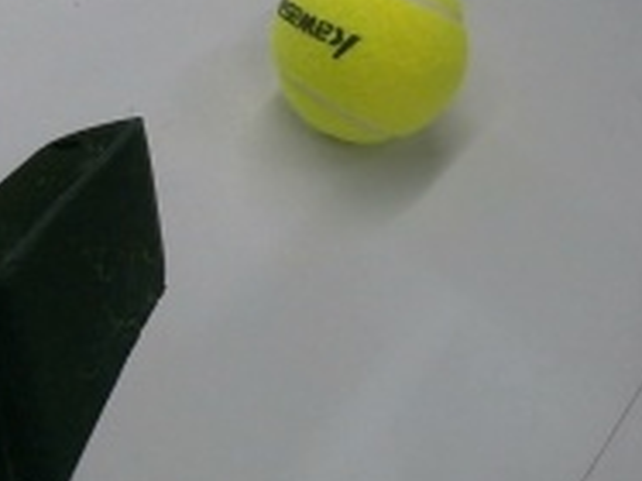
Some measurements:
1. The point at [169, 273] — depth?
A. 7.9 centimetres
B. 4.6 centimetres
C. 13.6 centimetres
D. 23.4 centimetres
D.
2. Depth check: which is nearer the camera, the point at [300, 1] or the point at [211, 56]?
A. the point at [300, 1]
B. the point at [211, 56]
A.
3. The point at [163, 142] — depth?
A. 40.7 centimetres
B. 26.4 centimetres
B.
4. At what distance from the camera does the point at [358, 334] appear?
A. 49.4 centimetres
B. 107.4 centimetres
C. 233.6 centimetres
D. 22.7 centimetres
D.
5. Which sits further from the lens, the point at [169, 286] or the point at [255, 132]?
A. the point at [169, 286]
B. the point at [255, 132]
B.
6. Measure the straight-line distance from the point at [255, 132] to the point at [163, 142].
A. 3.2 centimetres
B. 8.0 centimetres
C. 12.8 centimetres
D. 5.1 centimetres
A.
